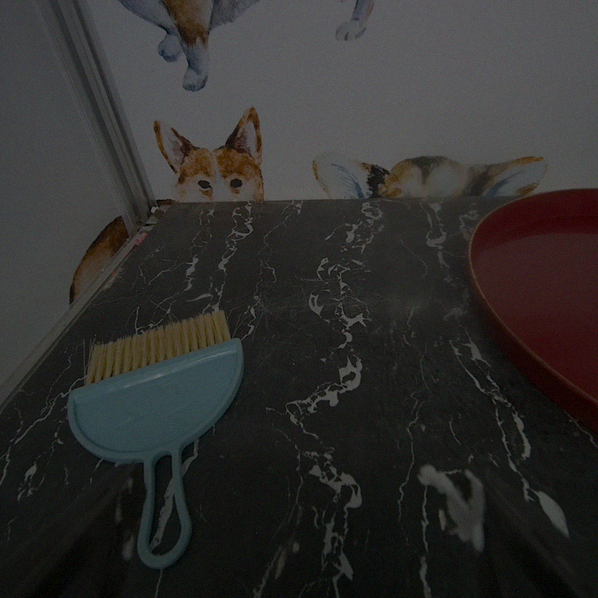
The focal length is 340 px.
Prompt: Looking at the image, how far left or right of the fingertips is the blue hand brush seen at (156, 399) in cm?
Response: left 9.6

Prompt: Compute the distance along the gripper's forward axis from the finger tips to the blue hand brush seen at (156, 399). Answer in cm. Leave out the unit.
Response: 10.4

